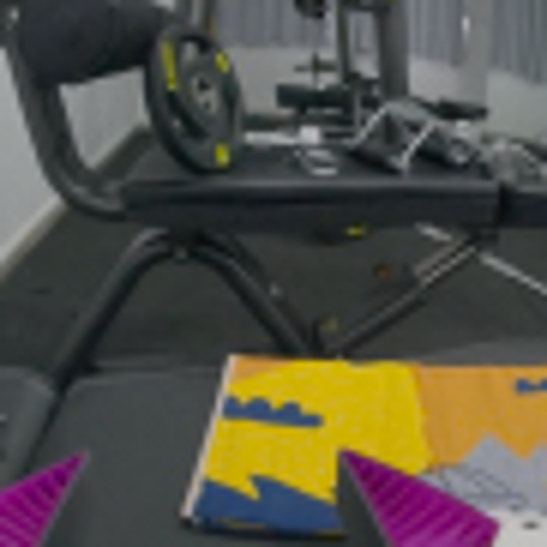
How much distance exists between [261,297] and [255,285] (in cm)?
2.8

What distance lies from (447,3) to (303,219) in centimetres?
459.1

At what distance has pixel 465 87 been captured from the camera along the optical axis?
458.1cm

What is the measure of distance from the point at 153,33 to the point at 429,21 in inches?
178.02

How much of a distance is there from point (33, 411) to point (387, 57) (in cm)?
217.3

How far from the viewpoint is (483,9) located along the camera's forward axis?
423.9 cm

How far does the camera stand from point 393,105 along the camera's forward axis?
99.2 cm

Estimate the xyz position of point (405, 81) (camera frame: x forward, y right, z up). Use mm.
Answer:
(2217, 612, 858)

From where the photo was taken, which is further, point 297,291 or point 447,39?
point 447,39

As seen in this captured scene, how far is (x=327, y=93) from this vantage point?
260.0cm

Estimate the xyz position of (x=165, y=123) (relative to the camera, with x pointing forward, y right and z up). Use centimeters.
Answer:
(75.2, -15.8, 22.5)

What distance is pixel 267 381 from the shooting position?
18.21 inches

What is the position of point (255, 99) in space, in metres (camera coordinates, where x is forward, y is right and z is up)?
(4.590, -0.141, 1.576)

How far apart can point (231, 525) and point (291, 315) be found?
0.79 m

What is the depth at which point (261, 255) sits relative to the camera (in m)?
2.04

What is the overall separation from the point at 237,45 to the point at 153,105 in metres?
4.04

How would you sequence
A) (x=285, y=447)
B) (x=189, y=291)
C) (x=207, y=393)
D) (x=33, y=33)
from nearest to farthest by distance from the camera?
(x=285, y=447) → (x=207, y=393) → (x=33, y=33) → (x=189, y=291)

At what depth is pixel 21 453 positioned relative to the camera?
381 millimetres

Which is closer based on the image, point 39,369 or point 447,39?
point 39,369

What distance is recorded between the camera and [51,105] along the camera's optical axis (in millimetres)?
880

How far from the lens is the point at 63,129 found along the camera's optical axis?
927mm

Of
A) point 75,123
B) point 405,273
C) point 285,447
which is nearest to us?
point 285,447

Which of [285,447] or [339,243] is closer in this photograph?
[285,447]
